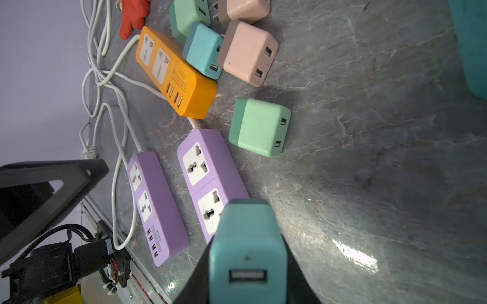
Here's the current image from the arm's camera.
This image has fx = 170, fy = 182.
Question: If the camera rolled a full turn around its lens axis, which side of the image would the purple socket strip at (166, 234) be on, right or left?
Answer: Left.

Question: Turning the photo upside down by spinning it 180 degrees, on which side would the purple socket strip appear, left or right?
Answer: Right.

